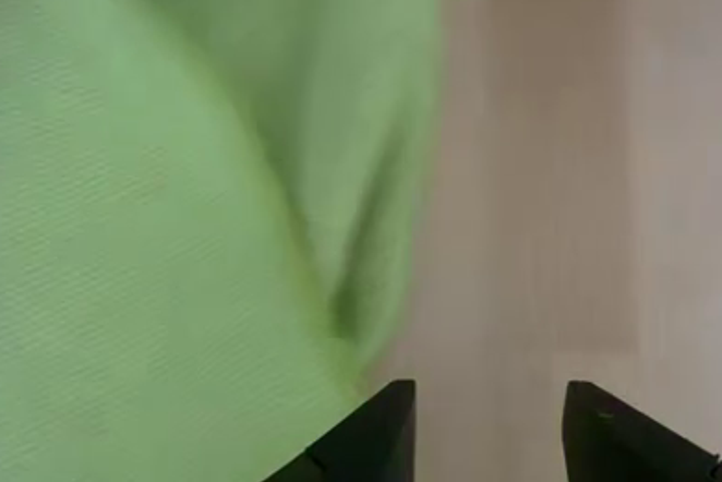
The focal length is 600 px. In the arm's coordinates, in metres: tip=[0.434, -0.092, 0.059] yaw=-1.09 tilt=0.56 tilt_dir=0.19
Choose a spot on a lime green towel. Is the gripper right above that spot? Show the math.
Lime green towel: at (152, 124)
Spot straight below the gripper: (439, 414)
Error right in the picture: about -0.080 m
Error up in the picture: about 0.078 m
Picture right, in the arm's axes = (cos(yaw), sin(yaw)) = (cos(-1.09), sin(-1.09)) = (0.462, -0.887)
Picture up, in the arm's axes = (-sin(yaw), cos(yaw)) = (0.887, 0.462)
Move = error right * picture right + error up * picture up = -0.080 * (0.462, -0.887) + 0.078 * (0.887, 0.462) = (0.032, 0.107) m
New position = tip + move = (0.434, -0.092) + (0.032, 0.107) = (0.466, 0.015) m
Length of the move = sqrt(0.032^2 + 0.107^2) = 0.112 m
Lined up (within 0.02 m)? 0.112 >= 0.02, so no
